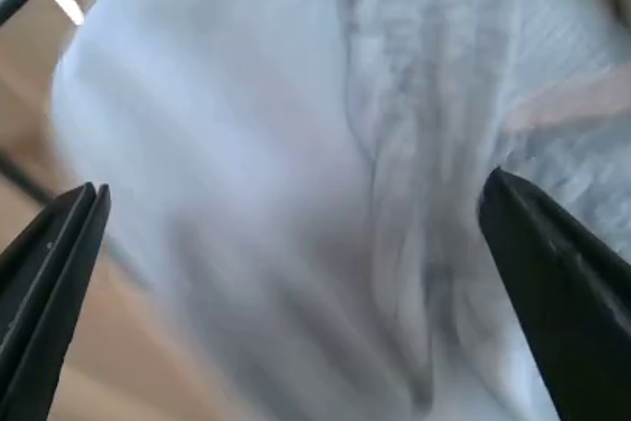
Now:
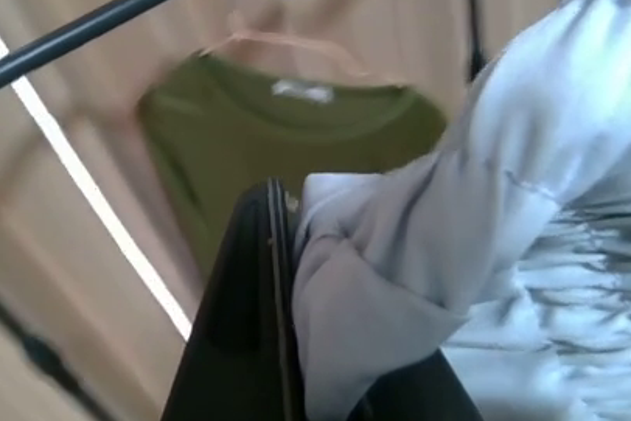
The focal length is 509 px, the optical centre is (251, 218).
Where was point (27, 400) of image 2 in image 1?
[145, 321]
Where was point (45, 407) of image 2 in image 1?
[164, 327]
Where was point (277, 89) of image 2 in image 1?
out of view
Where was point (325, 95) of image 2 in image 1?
out of view
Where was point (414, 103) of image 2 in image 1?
out of view
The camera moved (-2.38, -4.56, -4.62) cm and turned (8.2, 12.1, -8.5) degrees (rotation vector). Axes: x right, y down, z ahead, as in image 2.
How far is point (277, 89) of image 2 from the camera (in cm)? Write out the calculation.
Match in image 1: out of view, so can't triangulate
Estimated depth ~ 57.6 cm
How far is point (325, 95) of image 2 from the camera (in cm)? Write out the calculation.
Match in image 1: out of view, so can't triangulate
Estimated depth ~ 55.4 cm
